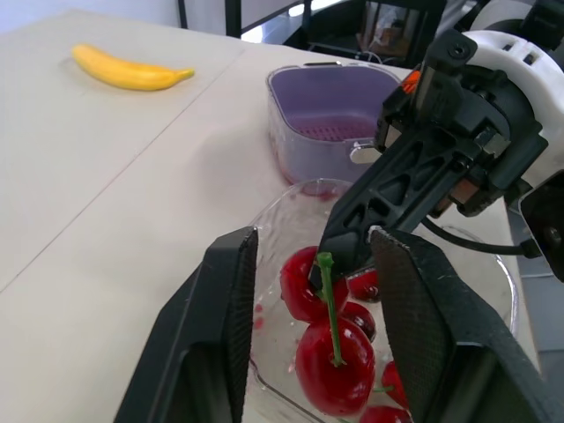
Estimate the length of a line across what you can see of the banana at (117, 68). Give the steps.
True size ≈ 15.0 cm
Edge pixels: (75, 59), (177, 82)
Size in pixels = √((177 − 75)² + (82 − 59)²) = 105 px
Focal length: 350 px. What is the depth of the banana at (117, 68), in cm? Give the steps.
Distance = focal length × true size / size in pixels = 350 × 15.0 / 105 = 50.0 cm
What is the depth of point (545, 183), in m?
0.14
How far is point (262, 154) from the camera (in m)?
0.39
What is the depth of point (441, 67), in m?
0.11
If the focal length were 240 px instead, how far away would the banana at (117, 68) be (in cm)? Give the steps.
Distance = focal length × true size / size in pixels = 240 × 15.0 / 105 = 34.3 cm
